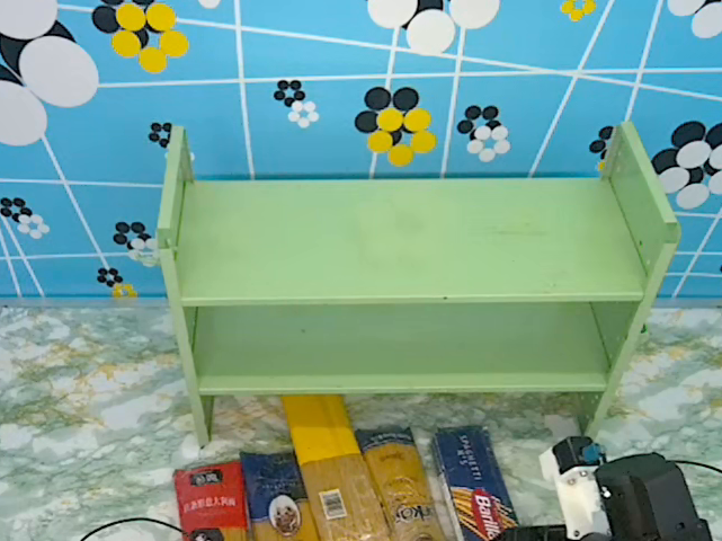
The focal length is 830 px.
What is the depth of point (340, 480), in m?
0.996
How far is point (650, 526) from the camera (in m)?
0.643
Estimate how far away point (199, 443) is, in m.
1.062
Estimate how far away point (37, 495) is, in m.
1.026
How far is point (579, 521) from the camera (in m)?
0.748
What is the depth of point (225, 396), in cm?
111.7
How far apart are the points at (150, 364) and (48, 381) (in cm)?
13.9
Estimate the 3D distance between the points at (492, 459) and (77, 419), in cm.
54.0
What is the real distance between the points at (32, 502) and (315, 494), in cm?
35.4
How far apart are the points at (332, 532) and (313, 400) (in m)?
0.200
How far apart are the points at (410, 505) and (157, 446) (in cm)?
33.8
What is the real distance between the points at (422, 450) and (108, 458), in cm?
40.2
